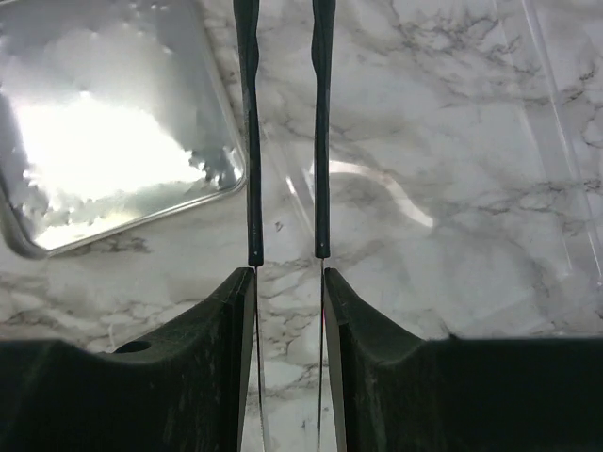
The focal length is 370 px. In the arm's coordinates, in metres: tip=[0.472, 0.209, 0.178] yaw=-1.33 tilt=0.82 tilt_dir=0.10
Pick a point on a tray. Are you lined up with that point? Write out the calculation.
Tray: pixel (120, 136)
Spot straight below the gripper: (270, 242)
Offset right in the image ≈ -0.112 m
Offset up in the image ≈ 0.085 m
Image right, in the arm's axes = (cos(yaw), sin(yaw)) = (cos(-1.33), sin(-1.33)) = (0.238, -0.971)
Image up, in the arm's axes = (-sin(yaw), cos(yaw)) = (0.971, 0.238)
Move = offset right × image right + offset up × image up = -0.112 × (0.238, -0.971) + 0.085 × (0.971, 0.238) = (0.056, 0.129) m
New position = tip + move = (0.472, 0.209) + (0.056, 0.129) = (0.528, 0.338) m
Length of the move = √(0.056² + 0.129²) = 0.141 m
Lined up (within 0.02 m)? 0.141 ≥ 0.02, so no
